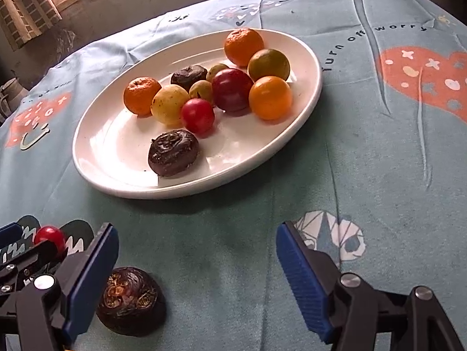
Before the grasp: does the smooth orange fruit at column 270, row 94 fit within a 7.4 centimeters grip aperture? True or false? True.
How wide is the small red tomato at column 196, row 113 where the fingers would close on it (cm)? 2.8
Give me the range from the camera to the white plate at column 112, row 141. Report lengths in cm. 28.3
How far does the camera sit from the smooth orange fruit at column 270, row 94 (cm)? 20.5
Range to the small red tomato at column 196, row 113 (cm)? 22.7
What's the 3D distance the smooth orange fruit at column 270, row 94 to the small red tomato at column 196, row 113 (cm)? 6.3
